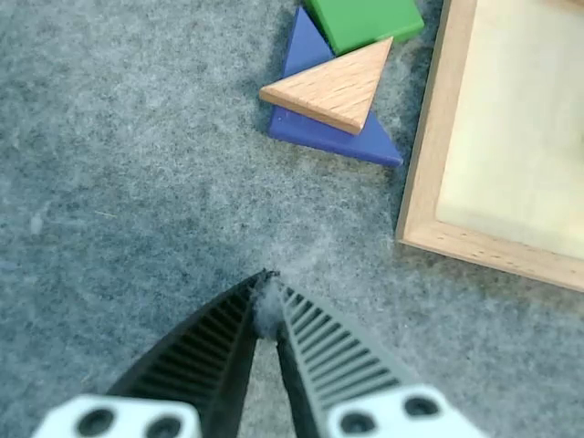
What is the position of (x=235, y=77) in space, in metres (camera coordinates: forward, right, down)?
(0.148, -0.020, -0.051)

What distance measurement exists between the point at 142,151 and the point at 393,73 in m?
0.10

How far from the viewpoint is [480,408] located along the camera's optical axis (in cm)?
13.9

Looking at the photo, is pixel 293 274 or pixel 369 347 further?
pixel 293 274

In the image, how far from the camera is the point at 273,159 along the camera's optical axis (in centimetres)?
14.5

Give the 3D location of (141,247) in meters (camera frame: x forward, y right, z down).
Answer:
(0.137, -0.049, 0.009)

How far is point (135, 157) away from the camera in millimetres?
141

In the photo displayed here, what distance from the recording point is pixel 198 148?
0.469ft

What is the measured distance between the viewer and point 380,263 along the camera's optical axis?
0.14 m

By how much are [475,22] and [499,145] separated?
0.05 m

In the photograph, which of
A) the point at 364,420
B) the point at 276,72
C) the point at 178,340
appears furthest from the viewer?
the point at 276,72

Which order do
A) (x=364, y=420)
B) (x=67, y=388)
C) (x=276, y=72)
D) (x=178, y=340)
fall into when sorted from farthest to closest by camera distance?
(x=276, y=72), (x=67, y=388), (x=178, y=340), (x=364, y=420)

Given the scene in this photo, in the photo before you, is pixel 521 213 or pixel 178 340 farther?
pixel 521 213

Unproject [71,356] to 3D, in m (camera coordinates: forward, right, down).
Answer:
(0.130, -0.069, 0.043)

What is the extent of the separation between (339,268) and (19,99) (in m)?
0.12

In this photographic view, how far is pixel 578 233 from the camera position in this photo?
0.15m

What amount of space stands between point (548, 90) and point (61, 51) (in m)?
0.18

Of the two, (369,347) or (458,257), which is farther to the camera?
(458,257)

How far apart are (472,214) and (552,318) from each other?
46 mm

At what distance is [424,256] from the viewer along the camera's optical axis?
14.4 cm

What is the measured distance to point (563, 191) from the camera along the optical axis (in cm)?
15.1

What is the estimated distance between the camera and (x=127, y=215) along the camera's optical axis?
0.452ft

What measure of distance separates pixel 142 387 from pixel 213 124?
92mm
